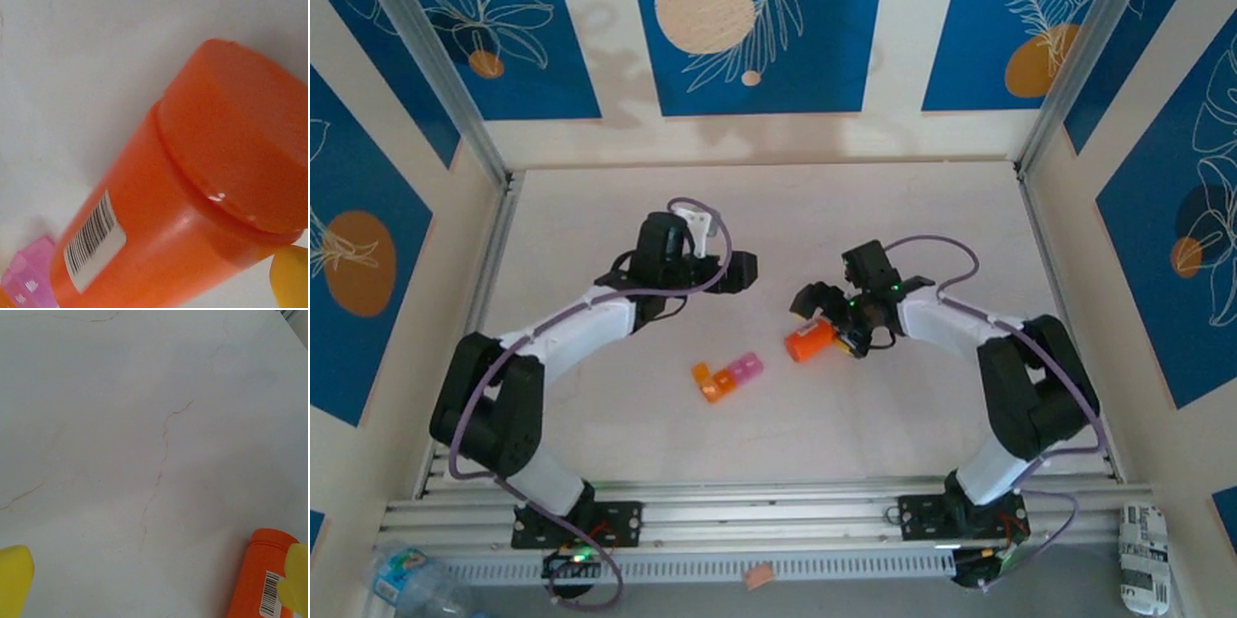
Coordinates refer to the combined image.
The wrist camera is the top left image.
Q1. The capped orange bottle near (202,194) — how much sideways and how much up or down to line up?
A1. The sideways and vertical offset from the gripper's axis to the capped orange bottle near (202,194) is 2.0 cm to the right and 2.9 cm up.

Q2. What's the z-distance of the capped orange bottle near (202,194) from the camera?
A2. The depth of the capped orange bottle near (202,194) is 7.3 cm.

